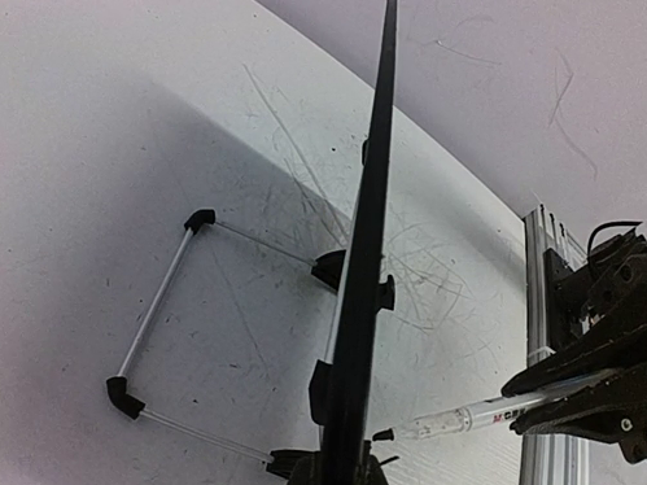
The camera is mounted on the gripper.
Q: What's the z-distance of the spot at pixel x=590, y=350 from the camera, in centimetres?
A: 15.1 centimetres
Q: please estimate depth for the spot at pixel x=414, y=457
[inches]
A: 11.7 inches
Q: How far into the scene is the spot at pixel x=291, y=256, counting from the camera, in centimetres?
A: 34.5 centimetres
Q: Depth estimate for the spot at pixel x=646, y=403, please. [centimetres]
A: 13.2 centimetres
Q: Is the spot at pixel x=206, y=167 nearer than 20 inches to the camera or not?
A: Yes
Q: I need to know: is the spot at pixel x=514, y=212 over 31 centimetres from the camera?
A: Yes
